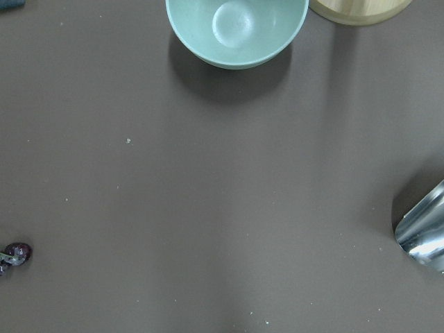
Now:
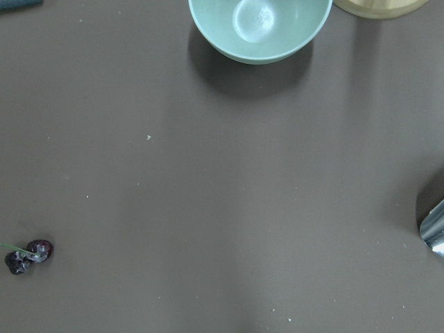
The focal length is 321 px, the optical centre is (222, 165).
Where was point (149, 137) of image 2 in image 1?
[129, 140]
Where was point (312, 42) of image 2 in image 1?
[290, 48]
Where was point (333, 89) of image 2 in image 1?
[311, 94]
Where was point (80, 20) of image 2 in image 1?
[61, 23]
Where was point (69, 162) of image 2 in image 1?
[48, 165]
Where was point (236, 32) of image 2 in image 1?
[216, 38]
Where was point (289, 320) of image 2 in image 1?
[267, 323]
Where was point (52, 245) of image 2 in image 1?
[31, 248]
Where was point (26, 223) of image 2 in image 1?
[5, 225]
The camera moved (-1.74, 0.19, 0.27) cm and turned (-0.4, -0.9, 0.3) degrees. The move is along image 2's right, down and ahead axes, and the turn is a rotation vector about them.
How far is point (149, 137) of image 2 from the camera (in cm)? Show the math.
In image 1: (129, 140)
Lens distortion: small
Corrected for the turn = (129, 140) rotated by (0.4, 0.9, -0.3) degrees = (134, 138)
Parallax in x = 134 − 149 = -15 px
Pixels from centre = 134 − 222 = -88 px
Depth = (focal length × move right − pixels from centre × move ahead) ÷ parallax = (321 × (-1.74) − (-88) × 0.27) ÷ (-15) = (-558.54 − (-23.76)) ÷ (-15) = -534.78 ÷ (-15) = 35.7 cm
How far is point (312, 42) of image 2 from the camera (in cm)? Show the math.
In image 1: (290, 48)
Lens distortion: small
Corrected for the turn = (290, 48) rotated by (0.4, 0.9, -0.3) degrees = (295, 45)
Parallax in x = 295 − 312 = -17 px
Pixels from centre = 295 − 222 = 73 px
Depth = (focal length × move right − pixels from centre × move ahead) ÷ parallax = (321 × (-1.74) − 73 × 0.27) ÷ (-17) = (-558.54 − 19.71) ÷ (-17) = -578.25 ÷ (-17) = 34.0 cm
